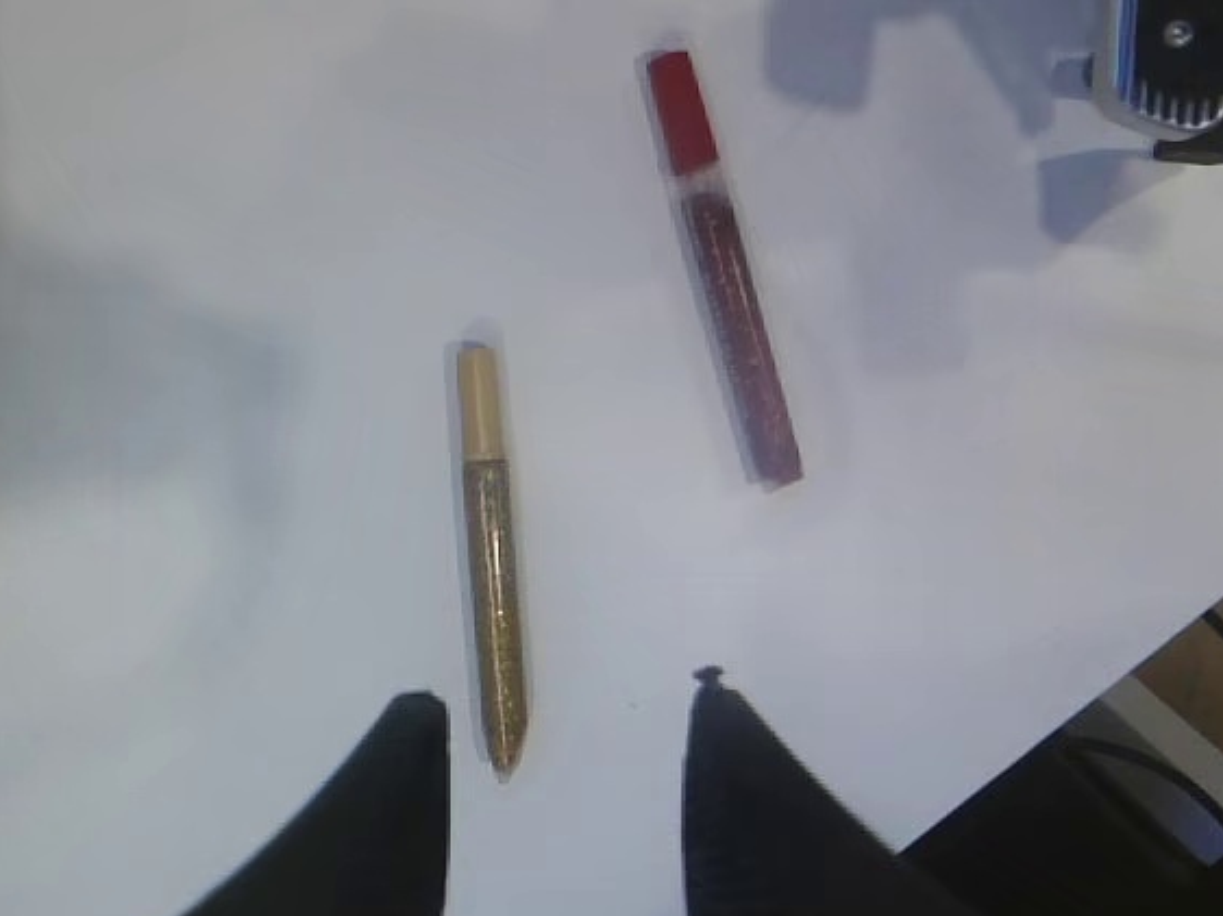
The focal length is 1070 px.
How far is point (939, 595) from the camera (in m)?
0.34
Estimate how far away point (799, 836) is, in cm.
8.6
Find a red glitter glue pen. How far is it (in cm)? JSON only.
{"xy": [693, 157], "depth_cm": 30.9}
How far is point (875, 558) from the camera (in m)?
0.34
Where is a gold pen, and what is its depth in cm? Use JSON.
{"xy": [486, 451], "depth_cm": 31.0}
